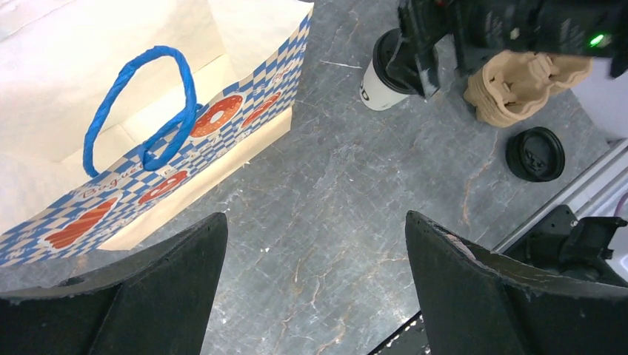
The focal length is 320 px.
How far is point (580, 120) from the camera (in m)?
0.595
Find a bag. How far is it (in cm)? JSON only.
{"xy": [147, 183], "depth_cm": 24.9}
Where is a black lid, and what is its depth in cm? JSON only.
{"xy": [535, 151], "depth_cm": 53.5}
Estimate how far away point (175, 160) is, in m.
0.246
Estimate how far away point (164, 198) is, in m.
0.344
